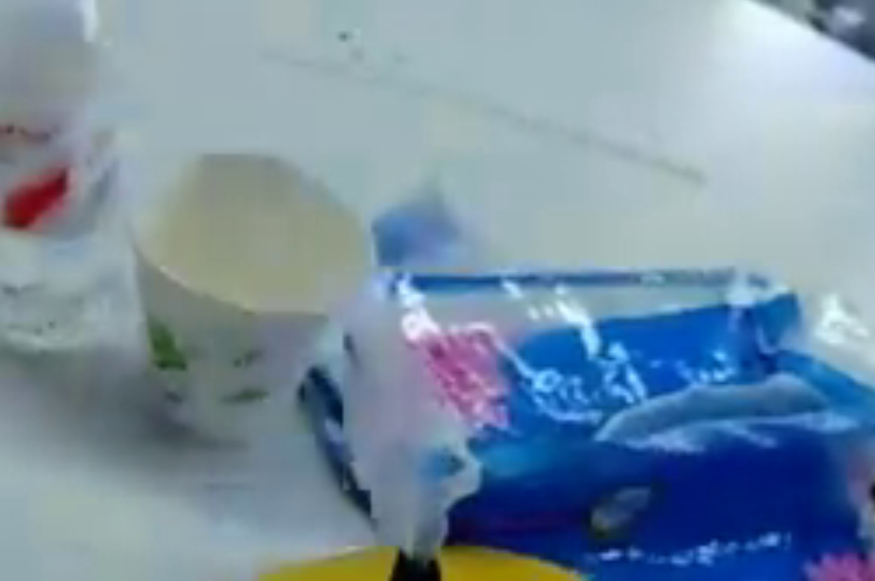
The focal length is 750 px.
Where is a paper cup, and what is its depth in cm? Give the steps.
Location: (250, 253)
Opposite edges: (145, 229), (313, 349)
Apparent span = sqrt((313 - 145)^2 + (349 - 229)^2) = 206 px
Actual span: about 5.9 cm
Distance from the camera = focal length * actual span / apparent span = 750 * 5.9 / 206 = 21.5 cm
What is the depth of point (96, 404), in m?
0.243
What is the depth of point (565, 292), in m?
0.159
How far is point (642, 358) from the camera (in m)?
0.148
